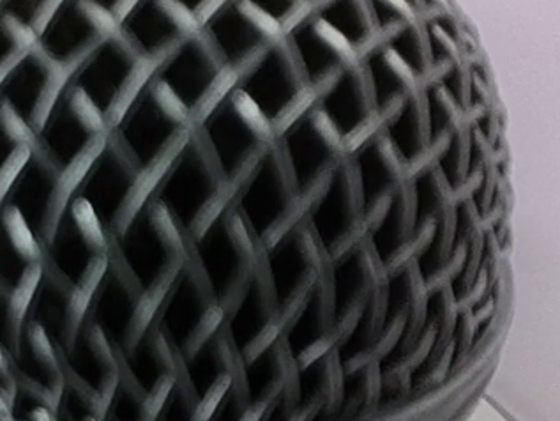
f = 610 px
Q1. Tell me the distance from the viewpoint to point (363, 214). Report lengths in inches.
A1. 1.7 inches

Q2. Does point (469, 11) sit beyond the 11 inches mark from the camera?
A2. yes

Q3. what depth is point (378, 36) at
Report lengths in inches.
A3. 1.7 inches

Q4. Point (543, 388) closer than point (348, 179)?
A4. no

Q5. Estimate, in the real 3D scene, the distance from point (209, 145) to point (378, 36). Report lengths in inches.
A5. 0.6 inches

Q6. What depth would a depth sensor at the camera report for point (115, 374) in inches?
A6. 1.5 inches

